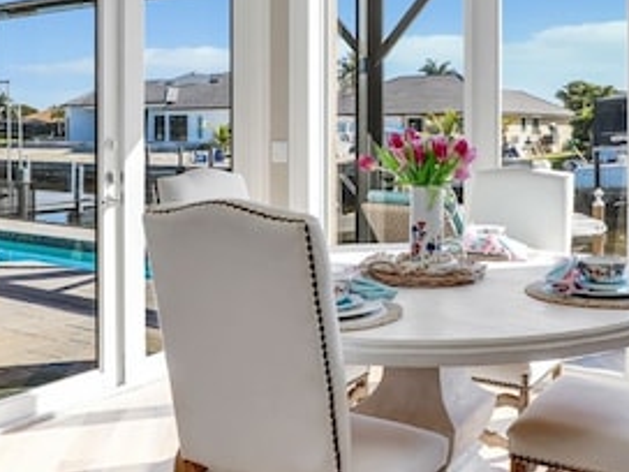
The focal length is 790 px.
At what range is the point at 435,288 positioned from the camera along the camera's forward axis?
6.92 ft

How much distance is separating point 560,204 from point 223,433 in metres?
1.73

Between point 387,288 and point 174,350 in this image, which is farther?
point 387,288

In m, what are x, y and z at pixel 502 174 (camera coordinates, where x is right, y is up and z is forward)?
(0.74, 0.25, 3.05)

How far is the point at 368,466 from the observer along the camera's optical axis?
5.59 ft

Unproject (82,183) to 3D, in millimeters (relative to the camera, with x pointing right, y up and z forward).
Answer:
(-986, 234, 3421)

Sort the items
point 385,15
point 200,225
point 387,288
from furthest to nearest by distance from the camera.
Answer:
point 385,15 > point 387,288 > point 200,225

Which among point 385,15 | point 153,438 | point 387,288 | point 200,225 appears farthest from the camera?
point 385,15

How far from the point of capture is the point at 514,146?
3.53 meters

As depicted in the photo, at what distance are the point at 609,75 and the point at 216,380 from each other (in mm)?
2328

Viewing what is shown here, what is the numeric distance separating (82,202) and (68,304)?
1.42 ft

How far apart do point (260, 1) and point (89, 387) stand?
2.05 m

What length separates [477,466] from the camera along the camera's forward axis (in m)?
2.42

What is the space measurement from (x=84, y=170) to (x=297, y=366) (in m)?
2.19

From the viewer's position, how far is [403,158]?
2257 millimetres

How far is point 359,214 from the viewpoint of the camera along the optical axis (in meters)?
4.13

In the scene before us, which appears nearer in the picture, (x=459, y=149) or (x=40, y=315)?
(x=459, y=149)

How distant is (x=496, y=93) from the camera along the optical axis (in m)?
3.53

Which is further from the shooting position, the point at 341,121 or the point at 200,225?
the point at 341,121

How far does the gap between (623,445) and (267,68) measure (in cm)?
282

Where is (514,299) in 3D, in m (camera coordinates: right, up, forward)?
(0.50, -0.15, 1.96)

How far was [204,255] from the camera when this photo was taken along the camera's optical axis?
1.56 metres

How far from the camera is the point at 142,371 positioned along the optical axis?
3.70 metres
